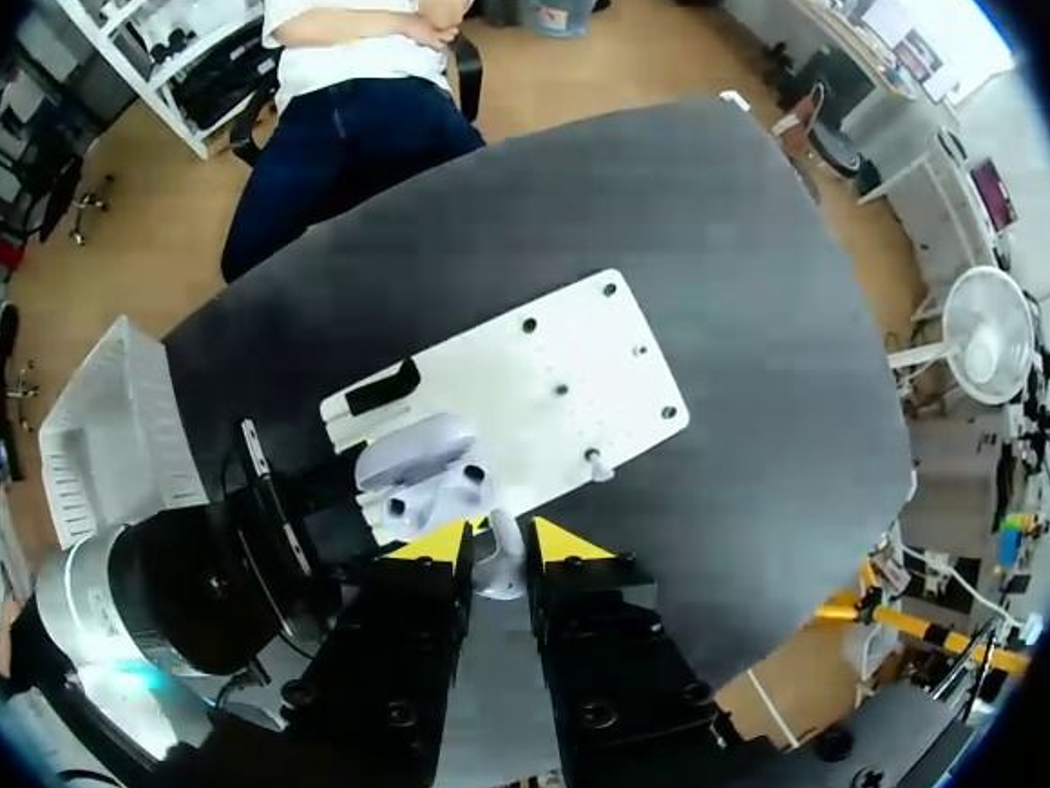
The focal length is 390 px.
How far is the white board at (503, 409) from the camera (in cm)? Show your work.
True size ≈ 15.8 cm
Opposite edges: (467, 332), (547, 500)
Size in the image = √((547 - 467)² + (500 - 332)²) = 186 px
Depth = focal length · true size / size in the image = 390 · 15.8 / 186 = 33.1 cm
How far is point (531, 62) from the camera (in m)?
1.238
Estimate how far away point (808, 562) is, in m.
0.321
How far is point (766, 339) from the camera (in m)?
0.343
